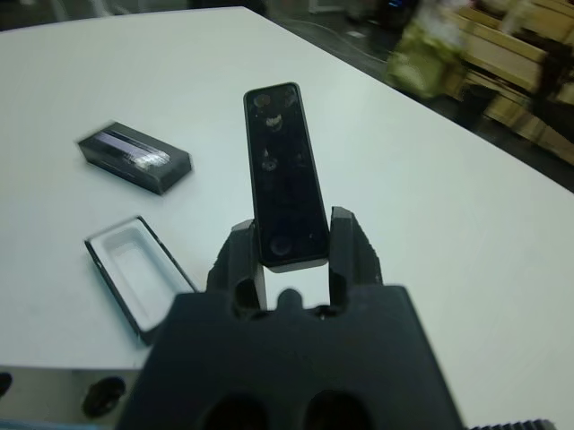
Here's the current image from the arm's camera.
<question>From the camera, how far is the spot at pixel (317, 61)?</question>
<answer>The spot at pixel (317, 61) sits about 599 millimetres away.</answer>
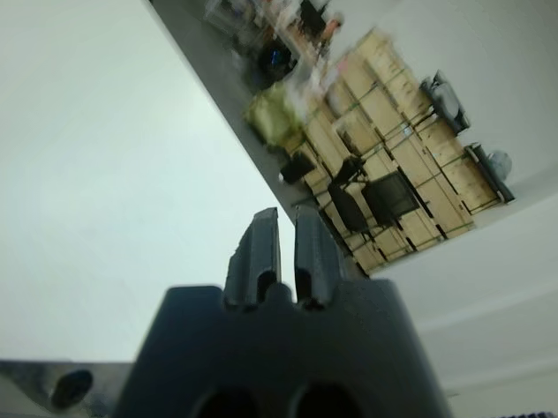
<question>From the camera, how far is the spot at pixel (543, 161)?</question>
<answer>The spot at pixel (543, 161) sits about 2363 millimetres away.</answer>
